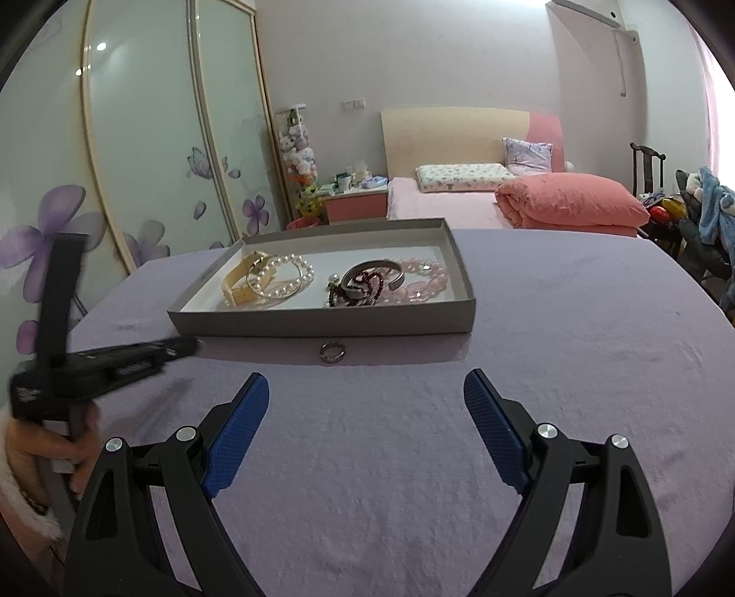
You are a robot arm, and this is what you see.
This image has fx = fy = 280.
The camera's distance to the spot at 462,87 is greater than its distance to the spot at 284,443 by 57 inches.
The spot at 539,194 sits deeper in the scene than the spot at 444,270, by 25 inches.
Relative to the camera, the spot at 611,316 sits at a depth of 8 inches.
Between the spot at 136,242 and the spot at 293,312, the object deeper in the scene is the spot at 136,242.
A straight line from the spot at 462,87 to the spot at 136,242 would be 89 inches long.
